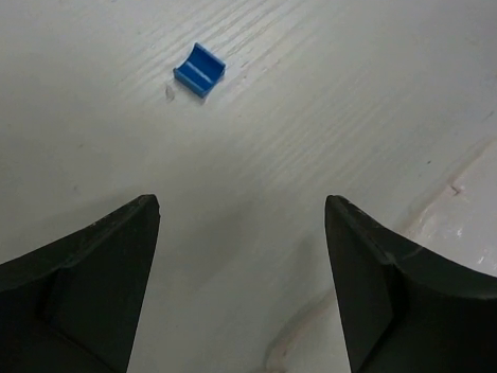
(1) In the camera's view, shifting the gripper which way, left or right, would narrow the sideways gap to the white platform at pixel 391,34? Answer in JSON.
Solution: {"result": "right"}
(2) Would a left-to-right scan of this photo reach the tiny blue brick at pixel 202,69 before the white platform? Answer in JSON.
Solution: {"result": "yes"}
